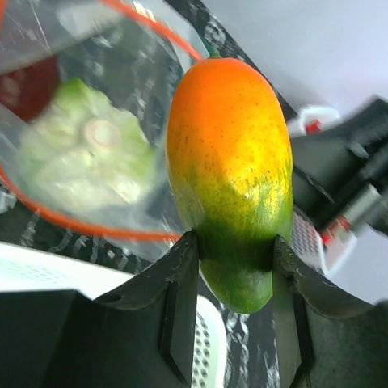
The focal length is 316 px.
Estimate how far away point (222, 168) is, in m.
0.115
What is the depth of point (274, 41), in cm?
61.3
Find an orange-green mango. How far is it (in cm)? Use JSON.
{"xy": [229, 174], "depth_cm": 11.5}
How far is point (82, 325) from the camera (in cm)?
3.9
